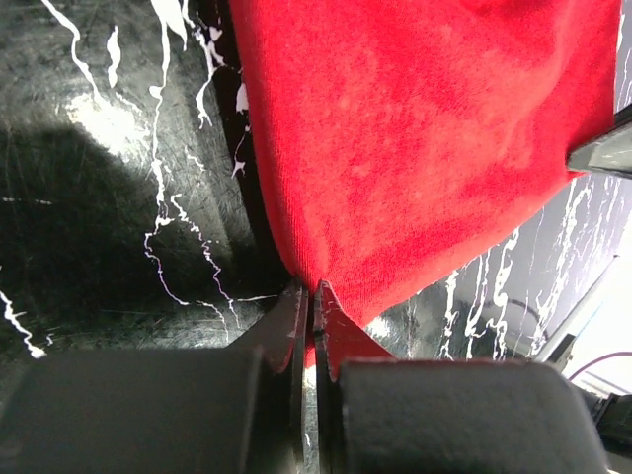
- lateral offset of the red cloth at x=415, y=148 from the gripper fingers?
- 41 millimeters to the right to line up with the red cloth at x=415, y=148.
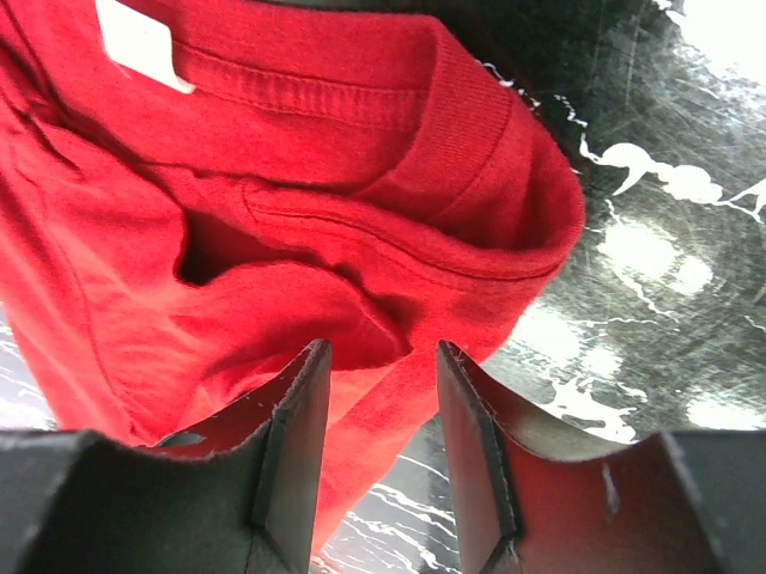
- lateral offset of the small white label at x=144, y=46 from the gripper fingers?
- 66 millimeters to the left to line up with the small white label at x=144, y=46.
